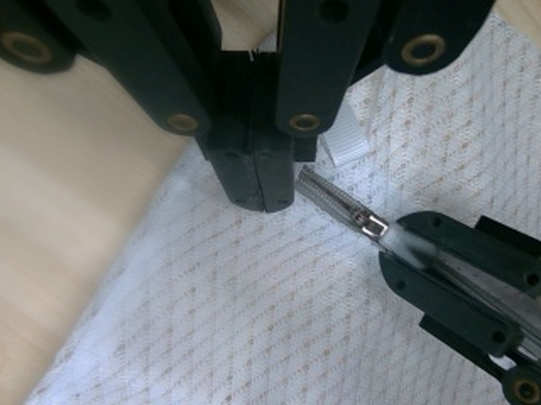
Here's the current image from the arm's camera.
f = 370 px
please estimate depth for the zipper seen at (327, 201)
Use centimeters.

Around 11cm

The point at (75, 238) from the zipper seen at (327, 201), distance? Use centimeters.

Around 7cm

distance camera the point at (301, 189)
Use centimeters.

Around 11cm

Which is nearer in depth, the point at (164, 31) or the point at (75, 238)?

The point at (164, 31)

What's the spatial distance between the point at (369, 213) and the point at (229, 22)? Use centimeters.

Around 7cm

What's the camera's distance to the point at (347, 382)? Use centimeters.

Around 12cm

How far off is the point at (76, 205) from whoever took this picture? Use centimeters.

Around 11cm

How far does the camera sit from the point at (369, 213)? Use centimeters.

Around 11cm

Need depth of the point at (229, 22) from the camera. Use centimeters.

Around 11cm

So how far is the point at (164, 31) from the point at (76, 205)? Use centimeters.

Around 8cm

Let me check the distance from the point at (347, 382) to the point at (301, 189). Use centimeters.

Around 7cm

